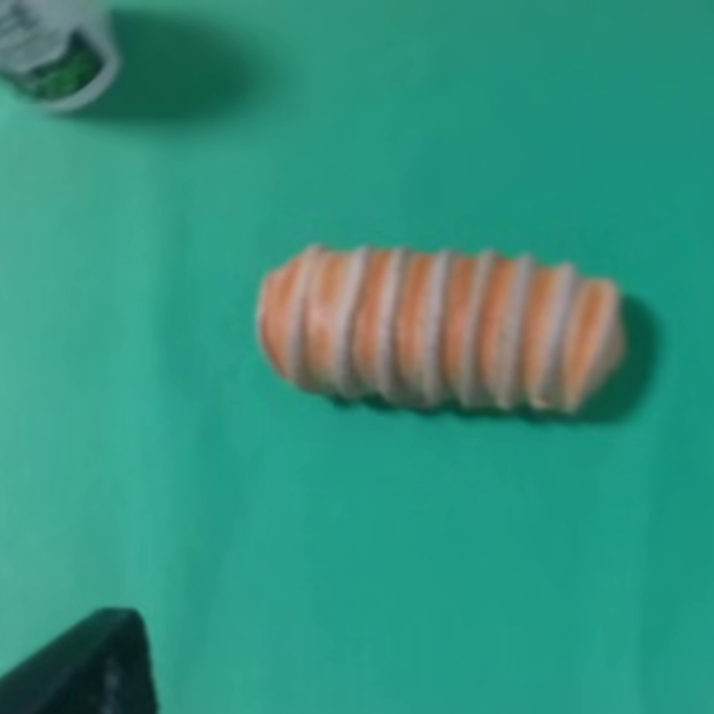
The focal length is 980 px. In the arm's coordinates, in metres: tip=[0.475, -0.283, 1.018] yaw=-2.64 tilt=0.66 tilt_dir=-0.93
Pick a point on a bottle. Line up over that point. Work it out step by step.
Bottle: pixel (43, 49)
Spot straight below the gripper: (577, 657)
Gap right in the image ~ -0.220 m
Gap up in the image ~ 0.256 m
Image right, in the arm's axes = (cos(yaw), sin(yaw)) = (cos(-2.64), sin(-2.64)) = (-0.877, -0.481)
Image up, in the arm's axes = (-sin(yaw), cos(yaw)) = (0.481, -0.877)
Move = gap right * image right + gap up * image up = -0.220 * (-0.877, -0.481) + 0.256 * (0.481, -0.877) = (0.316, -0.119) m
New position = tip + move = (0.475, -0.283) + (0.316, -0.119) = (0.791, -0.402) m
Distance to move = sqrt(0.316**2 + (-0.119)**2) = 0.338 m
Already lined up (within 0.02 m)? 0.338 >= 0.02, so no
